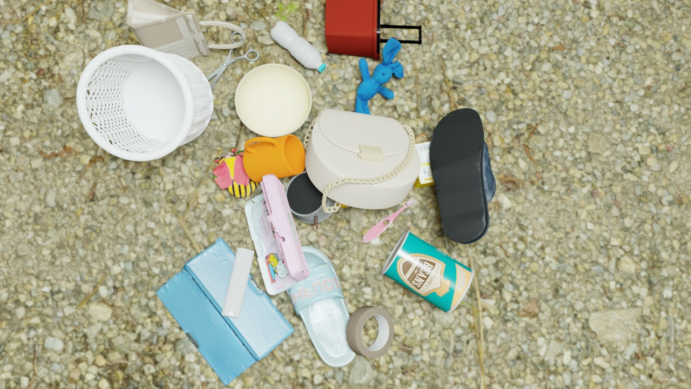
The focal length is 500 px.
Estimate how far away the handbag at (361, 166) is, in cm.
94.4
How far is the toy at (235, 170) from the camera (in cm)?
99.2
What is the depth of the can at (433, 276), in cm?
94.8
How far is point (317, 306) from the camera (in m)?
0.903
